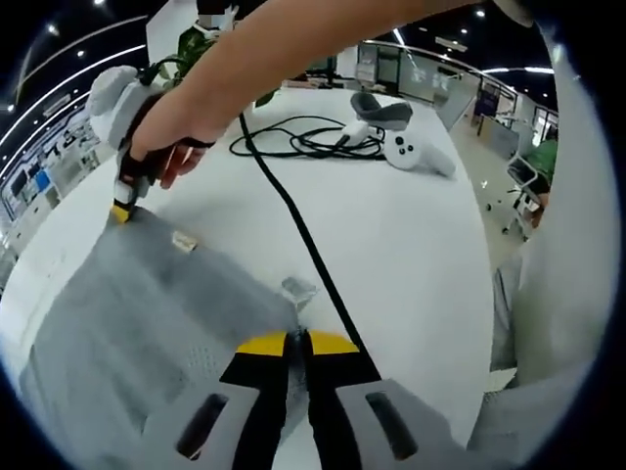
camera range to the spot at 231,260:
17.3 cm.
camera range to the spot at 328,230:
20.9 cm.
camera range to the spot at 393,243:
19.5 cm.
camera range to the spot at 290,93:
98.4 cm.
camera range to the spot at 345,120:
49.7 cm.
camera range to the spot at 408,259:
18.0 cm.
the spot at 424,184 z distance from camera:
27.4 cm.
